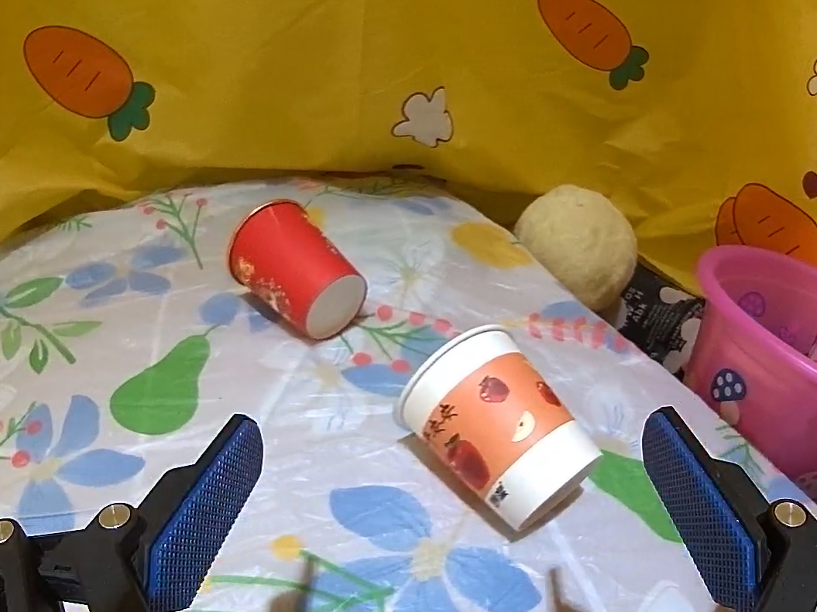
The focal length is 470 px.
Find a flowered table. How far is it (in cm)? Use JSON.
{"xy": [72, 383], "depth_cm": 22.4}
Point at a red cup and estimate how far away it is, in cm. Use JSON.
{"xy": [296, 277], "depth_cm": 28.2}
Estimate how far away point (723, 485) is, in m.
0.07
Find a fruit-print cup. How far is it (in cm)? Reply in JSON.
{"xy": [498, 424], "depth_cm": 19.3}
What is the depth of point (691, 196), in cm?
58.2
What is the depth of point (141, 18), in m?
0.32
